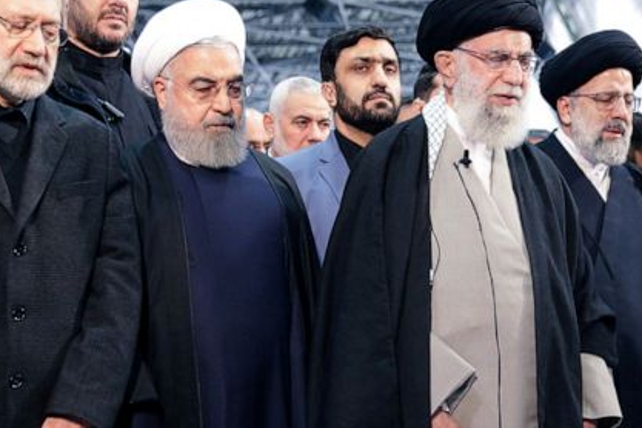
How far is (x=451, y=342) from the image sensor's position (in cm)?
282

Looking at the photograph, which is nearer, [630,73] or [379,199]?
[379,199]

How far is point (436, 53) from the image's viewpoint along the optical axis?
3.15 metres

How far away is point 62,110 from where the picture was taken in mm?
2972

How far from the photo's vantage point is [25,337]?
8.70 ft

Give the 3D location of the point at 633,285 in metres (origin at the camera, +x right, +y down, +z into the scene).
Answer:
(0.85, 0.19, 3.29)

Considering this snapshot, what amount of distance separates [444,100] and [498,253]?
0.44 meters

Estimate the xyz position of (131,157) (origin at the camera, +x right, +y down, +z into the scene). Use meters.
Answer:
(-0.47, -0.14, 3.06)

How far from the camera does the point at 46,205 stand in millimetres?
2763

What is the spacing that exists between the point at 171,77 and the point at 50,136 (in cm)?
43

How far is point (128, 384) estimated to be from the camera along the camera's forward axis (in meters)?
2.73

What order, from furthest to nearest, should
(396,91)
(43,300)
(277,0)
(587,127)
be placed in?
(277,0) > (396,91) > (587,127) > (43,300)

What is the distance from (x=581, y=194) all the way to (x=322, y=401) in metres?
1.08

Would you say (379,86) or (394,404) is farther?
(379,86)

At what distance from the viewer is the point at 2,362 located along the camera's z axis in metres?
2.64

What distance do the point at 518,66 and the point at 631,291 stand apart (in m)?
0.72

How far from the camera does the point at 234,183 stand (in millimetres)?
3085

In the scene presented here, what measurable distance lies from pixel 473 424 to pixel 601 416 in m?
0.35

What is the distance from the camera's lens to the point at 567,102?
346 centimetres

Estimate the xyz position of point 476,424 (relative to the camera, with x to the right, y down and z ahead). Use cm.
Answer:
(36, 48, 279)

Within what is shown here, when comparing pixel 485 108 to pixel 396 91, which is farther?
pixel 396 91

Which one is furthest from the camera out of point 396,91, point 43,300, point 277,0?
point 277,0

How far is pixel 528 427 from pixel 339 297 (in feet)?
1.76
